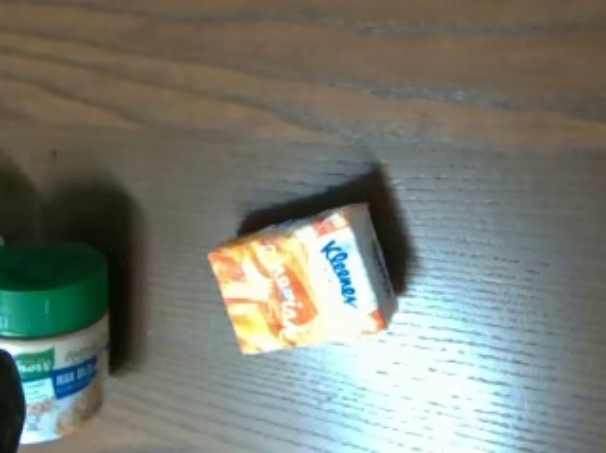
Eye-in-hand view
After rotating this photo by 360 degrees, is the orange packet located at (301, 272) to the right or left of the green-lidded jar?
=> right
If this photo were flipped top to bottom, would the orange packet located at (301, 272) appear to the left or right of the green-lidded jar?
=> right
